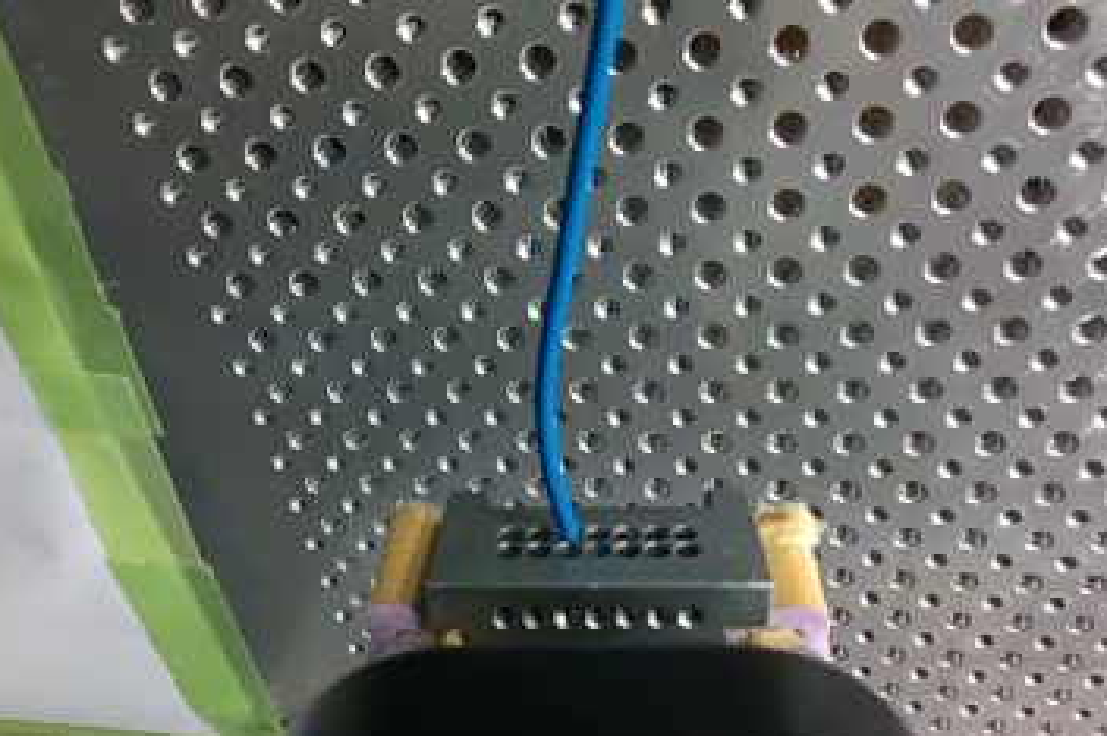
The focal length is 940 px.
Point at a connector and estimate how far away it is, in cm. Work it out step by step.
Position in the image: (595, 592)
Edge pixels: (425, 570), (765, 566)
Apparent size = √((765 − 425)² + (570 − 566)²) = 340 px
True size ≈ 4.1 cm
Distance = focal length × true size / apparent size = 940 × 4.1 / 340 = 11.3 cm
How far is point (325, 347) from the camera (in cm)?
29.6
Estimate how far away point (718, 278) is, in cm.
26.4
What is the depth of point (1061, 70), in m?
0.217
